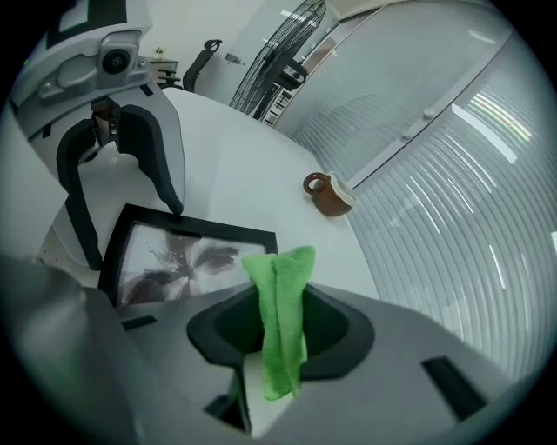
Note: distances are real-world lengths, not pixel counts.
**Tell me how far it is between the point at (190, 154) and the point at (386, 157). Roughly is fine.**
My estimate is 0.46m.

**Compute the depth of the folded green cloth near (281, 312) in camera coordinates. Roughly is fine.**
Approximately 0.08m.

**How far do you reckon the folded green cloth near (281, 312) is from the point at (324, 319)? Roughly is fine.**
Around 0.03m.

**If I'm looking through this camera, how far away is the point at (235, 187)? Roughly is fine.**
The depth is 0.17m.

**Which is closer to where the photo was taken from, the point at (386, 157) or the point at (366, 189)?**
The point at (386, 157) is in front.

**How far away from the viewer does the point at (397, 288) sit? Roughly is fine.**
About 0.24m.

